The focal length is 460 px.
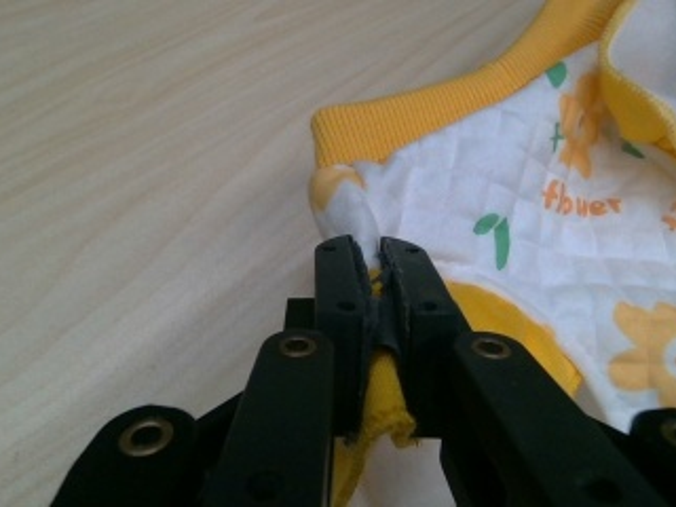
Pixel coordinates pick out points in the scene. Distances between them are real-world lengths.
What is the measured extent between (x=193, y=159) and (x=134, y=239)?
0.040 m

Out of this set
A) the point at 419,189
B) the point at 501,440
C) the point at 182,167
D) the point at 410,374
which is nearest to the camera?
the point at 501,440

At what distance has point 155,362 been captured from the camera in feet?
0.489

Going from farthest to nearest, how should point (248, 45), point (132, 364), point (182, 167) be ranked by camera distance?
point (248, 45)
point (182, 167)
point (132, 364)

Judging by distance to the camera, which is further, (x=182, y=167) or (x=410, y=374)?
(x=182, y=167)

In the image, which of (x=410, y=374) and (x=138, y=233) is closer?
(x=410, y=374)

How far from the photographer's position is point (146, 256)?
0.536ft

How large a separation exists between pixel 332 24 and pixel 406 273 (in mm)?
180

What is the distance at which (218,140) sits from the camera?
7.37 inches

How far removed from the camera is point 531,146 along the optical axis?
135 mm

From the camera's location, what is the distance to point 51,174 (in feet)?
0.564

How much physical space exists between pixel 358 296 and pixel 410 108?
61 millimetres

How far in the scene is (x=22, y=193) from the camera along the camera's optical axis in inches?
6.59

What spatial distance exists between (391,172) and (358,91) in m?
0.110

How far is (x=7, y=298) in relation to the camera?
0.151 meters

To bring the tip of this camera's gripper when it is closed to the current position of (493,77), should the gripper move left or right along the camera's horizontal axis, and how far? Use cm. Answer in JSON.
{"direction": "right", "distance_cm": 3.7}

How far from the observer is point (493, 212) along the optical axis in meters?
0.121

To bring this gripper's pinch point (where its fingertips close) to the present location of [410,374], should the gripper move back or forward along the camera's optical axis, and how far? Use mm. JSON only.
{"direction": "back", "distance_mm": 36}

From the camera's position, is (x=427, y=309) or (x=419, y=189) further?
(x=419, y=189)

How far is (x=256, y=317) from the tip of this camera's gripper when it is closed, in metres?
0.063

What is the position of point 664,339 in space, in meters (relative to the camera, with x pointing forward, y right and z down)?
(0.120, 0.085, 0.022)

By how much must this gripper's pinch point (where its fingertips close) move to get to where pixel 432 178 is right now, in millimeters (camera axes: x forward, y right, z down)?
(3, 16, -21)

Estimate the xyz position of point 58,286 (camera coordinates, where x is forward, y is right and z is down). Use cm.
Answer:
(15.5, -9.6, 1.1)

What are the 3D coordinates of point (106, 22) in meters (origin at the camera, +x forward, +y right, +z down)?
(0.206, -0.106, -0.106)

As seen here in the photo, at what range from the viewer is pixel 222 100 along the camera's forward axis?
0.196 m

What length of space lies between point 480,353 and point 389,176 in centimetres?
5.5
